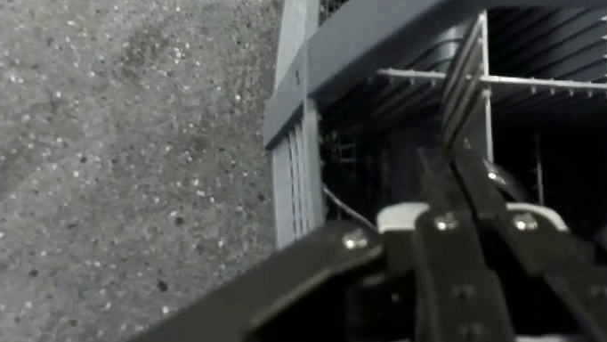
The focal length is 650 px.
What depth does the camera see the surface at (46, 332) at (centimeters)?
29.1

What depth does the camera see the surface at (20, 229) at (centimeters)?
29.4

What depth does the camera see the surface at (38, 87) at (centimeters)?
30.1

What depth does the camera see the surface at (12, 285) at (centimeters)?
29.0

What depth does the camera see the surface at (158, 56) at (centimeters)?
31.3

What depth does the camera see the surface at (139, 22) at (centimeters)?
31.3

